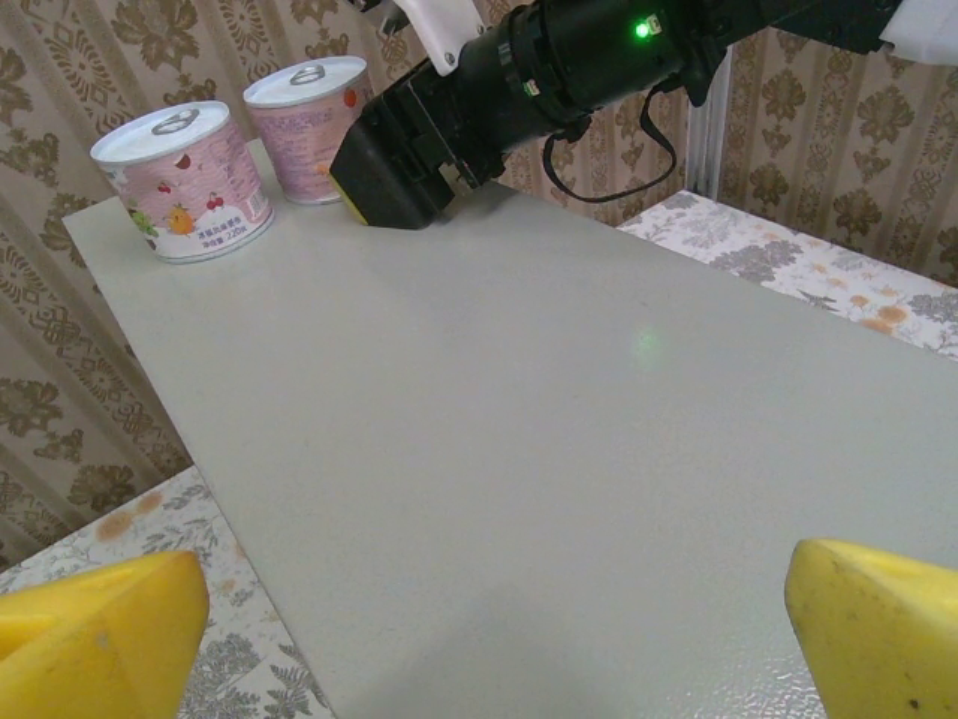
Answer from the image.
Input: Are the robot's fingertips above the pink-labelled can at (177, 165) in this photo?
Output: No.
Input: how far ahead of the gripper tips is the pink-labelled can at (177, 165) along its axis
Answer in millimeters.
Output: Approximately 238 mm.
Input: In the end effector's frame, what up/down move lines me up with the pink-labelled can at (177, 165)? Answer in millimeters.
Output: Move 33 mm up.
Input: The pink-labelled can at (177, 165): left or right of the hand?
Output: Easy: left.
